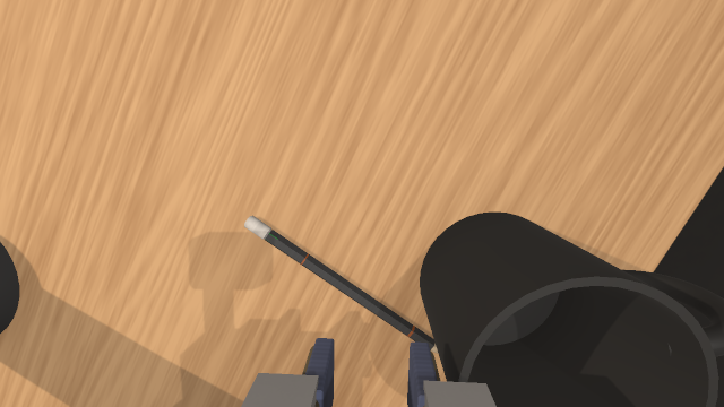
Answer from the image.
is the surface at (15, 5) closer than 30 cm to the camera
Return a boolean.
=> True
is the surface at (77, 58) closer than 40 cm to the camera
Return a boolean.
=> True
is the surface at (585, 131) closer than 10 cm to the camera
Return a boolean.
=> False
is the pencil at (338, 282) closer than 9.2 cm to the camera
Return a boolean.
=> False
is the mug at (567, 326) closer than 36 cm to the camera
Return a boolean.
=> True
